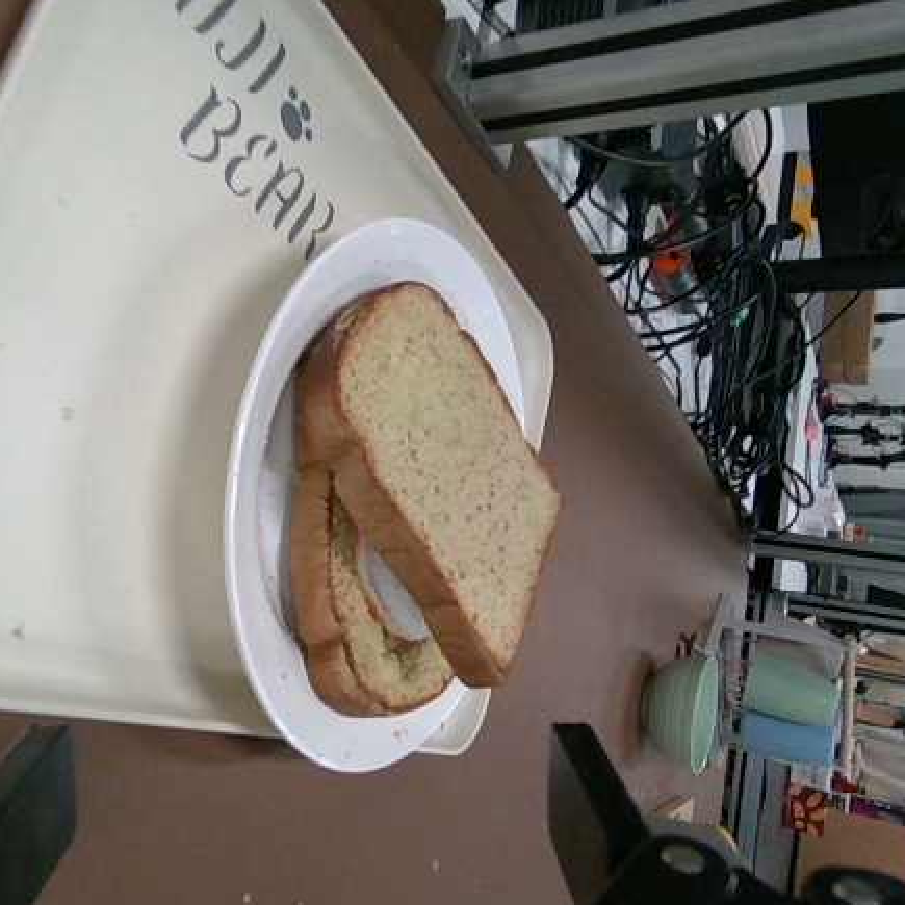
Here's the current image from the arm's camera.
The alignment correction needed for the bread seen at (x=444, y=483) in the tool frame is 4.0cm to the right and 3.2cm up.
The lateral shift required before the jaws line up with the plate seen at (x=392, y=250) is 2.1cm to the right.
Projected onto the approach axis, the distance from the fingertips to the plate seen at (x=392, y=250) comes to 16.3cm.
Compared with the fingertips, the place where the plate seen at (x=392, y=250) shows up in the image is higher.
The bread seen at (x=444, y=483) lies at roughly 30.1cm from the camera.
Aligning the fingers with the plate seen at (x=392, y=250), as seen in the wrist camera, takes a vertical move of 12.1cm up.
